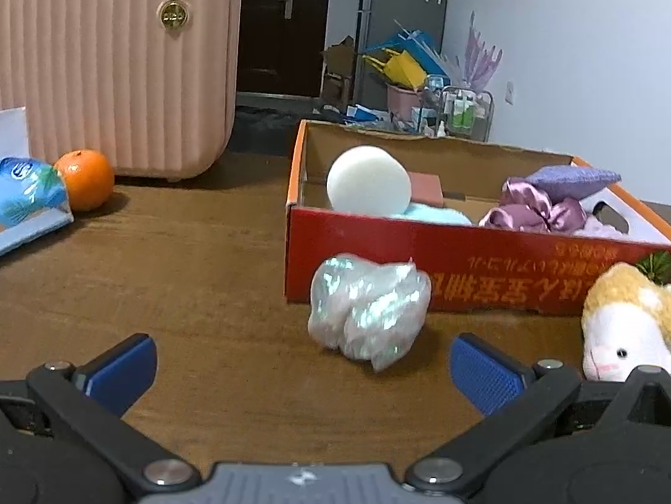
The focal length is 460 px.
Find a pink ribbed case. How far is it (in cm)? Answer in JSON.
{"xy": [103, 58], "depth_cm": 40.4}
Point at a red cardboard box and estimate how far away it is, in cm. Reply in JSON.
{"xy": [480, 265], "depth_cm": 29.0}
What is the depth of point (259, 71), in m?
4.670
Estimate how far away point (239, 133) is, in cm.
127.5
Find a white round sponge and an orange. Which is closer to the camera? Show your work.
White round sponge: pixel (367, 181), depth ≈ 33.4 cm
Orange: pixel (84, 187), depth ≈ 38.6 cm
Compare the depths: 33.4 < 38.6
Closer to the camera: white round sponge
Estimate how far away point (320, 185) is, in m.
0.501
